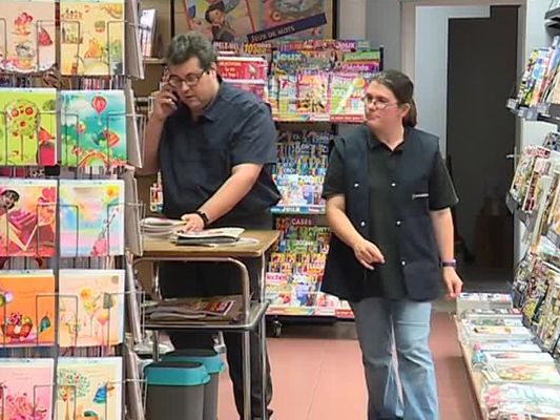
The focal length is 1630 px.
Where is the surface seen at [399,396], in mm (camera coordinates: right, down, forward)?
(510, 794, 6926)

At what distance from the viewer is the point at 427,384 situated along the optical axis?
254 inches

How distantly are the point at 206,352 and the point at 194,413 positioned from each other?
67 cm

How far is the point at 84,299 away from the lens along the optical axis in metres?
4.44

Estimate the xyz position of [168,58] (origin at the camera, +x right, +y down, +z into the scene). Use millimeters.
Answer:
(-446, -609, 6524)

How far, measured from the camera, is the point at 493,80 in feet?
51.8

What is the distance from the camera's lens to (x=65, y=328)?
4445 mm

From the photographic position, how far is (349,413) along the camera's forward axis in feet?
26.2

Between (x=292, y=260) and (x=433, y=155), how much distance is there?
451 cm

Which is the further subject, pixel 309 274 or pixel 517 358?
pixel 309 274

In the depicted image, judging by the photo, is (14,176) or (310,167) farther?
(310,167)

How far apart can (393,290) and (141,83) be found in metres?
5.41

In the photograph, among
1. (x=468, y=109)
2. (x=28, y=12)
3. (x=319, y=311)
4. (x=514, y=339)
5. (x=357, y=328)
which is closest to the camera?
(x=28, y=12)

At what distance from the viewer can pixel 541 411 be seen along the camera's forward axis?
19.8 feet

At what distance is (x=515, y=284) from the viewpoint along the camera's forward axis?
962cm

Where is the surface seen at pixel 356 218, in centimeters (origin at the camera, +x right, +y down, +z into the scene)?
(31, 4, 647)

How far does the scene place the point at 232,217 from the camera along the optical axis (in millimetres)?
6850

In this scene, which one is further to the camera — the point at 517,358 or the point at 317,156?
the point at 317,156

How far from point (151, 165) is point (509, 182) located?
944 cm

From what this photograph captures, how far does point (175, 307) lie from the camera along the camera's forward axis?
20.3ft

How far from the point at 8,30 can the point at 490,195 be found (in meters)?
11.8

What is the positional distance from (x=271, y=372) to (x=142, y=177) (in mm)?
2357

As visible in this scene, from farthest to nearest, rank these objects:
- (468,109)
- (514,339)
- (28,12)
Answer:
(468,109) → (514,339) → (28,12)
